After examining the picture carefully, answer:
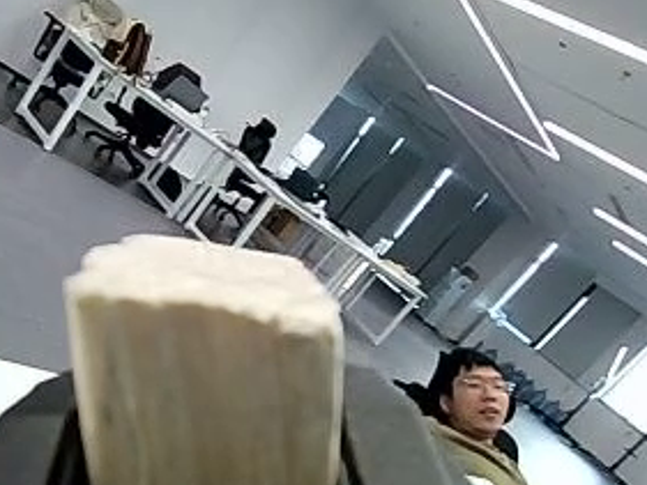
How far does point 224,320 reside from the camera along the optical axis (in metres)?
0.059

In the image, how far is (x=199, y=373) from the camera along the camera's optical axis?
2.34 inches

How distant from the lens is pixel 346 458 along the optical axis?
6.5cm

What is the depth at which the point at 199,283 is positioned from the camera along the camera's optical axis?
61 mm

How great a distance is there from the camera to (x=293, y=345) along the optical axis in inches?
2.34

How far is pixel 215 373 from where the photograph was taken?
0.059m

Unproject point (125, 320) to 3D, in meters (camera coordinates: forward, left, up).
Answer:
(0.058, 0.017, -0.007)

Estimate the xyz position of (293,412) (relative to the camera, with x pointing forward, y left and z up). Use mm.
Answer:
(61, 3, -15)

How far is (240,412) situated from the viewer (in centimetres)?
6.0

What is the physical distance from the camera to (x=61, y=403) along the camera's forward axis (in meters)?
0.069

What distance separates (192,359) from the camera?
2.33 inches
